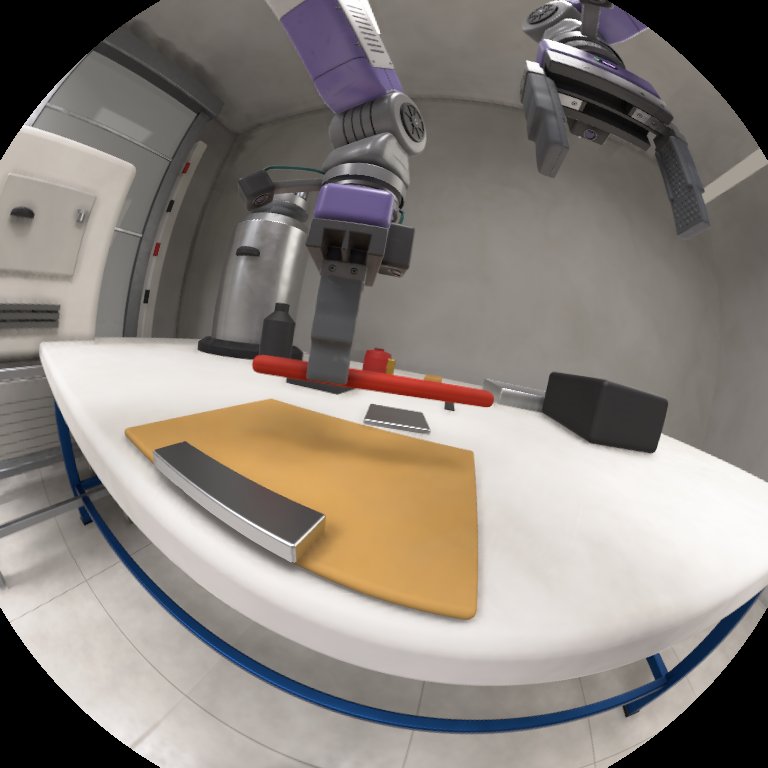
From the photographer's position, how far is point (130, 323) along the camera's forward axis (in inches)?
50.06

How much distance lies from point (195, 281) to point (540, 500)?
2803 millimetres

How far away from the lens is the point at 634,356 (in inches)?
47.17

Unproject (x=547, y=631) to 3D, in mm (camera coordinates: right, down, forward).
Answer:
(73, 110, 66)

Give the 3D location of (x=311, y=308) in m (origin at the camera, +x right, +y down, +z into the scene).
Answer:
(-0.480, -0.500, 1.682)

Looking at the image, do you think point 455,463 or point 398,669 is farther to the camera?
point 455,463

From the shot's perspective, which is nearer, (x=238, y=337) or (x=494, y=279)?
(x=238, y=337)

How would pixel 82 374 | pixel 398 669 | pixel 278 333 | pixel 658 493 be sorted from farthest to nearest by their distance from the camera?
pixel 278 333 > pixel 82 374 > pixel 658 493 > pixel 398 669

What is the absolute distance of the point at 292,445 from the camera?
0.716 feet

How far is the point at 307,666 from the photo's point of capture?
46.7cm

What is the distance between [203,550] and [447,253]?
1.672 m

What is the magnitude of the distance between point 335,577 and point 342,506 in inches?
2.15

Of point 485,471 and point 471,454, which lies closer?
point 485,471

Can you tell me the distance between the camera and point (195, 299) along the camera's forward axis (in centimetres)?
196.1

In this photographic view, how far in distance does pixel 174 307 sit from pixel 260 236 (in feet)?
6.666

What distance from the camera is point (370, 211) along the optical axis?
0.461 ft

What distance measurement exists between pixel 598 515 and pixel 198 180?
130.37 inches

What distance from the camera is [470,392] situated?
0.209 m

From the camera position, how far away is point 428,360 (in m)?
1.537

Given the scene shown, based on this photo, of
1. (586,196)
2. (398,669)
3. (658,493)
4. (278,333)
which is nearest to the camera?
(398,669)

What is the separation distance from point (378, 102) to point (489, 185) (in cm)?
174.6

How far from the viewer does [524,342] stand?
1.392m

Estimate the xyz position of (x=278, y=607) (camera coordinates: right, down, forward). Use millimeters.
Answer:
(-47, 100, 84)
